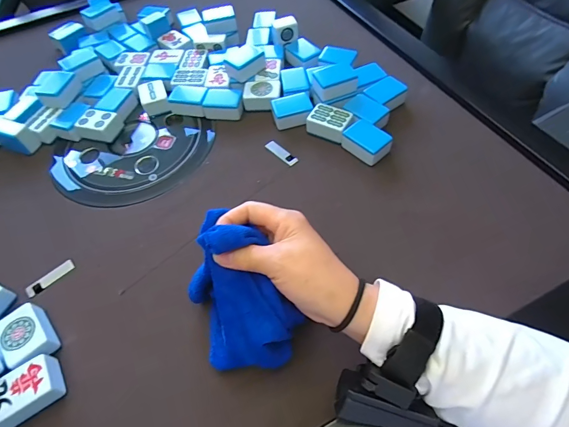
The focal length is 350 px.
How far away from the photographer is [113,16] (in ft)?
2.039

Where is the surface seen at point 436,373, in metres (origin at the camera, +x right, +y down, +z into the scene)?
(0.107, 0.112, 0.248)

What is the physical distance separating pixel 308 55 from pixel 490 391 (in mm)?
490

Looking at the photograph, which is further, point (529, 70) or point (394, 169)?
point (529, 70)

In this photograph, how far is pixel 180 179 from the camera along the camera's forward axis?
460mm

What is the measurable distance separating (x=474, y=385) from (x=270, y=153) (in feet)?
1.095

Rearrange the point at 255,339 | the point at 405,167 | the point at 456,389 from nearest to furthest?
the point at 456,389
the point at 255,339
the point at 405,167

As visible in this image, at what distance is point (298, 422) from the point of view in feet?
0.975

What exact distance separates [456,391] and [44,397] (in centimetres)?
33.6

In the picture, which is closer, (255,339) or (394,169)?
(255,339)

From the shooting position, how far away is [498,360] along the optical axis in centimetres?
24.5

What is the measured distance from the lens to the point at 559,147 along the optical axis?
0.429m

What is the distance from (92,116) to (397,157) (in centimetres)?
42.1

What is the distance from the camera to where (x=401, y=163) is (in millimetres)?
448

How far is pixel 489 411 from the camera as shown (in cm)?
24.4

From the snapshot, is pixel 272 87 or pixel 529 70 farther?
pixel 529 70

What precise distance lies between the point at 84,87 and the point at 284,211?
17.00 inches

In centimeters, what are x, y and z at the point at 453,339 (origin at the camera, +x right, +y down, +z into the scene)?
(12.1, 9.0, 25.3)

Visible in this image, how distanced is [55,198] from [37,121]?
0.436 ft

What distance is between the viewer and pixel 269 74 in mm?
520

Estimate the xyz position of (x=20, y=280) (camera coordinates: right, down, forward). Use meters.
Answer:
(-0.295, 0.075, 0.392)

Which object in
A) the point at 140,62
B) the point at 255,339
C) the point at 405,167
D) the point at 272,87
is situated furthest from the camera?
the point at 140,62

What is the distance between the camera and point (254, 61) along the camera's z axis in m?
0.510
